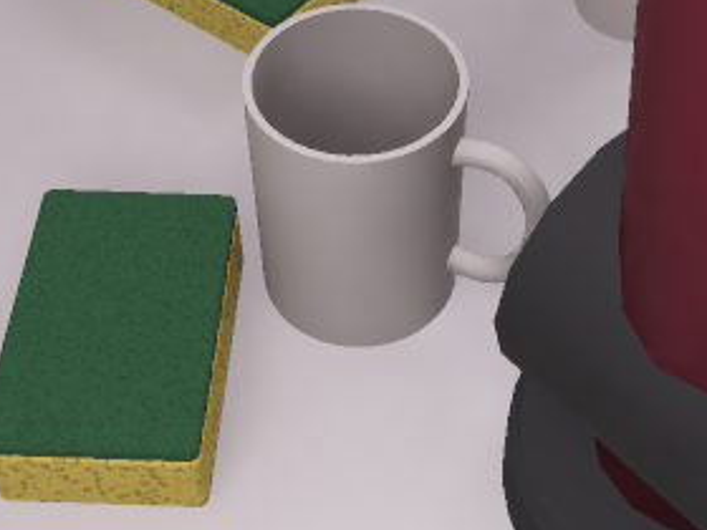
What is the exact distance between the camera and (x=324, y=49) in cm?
49.5

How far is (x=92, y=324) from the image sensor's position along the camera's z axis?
1.583 ft

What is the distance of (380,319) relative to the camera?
507mm

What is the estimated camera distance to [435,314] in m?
0.526

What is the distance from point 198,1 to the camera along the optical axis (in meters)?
0.614

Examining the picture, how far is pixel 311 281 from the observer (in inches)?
19.45

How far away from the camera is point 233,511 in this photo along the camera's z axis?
480 mm

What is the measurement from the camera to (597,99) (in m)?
0.598
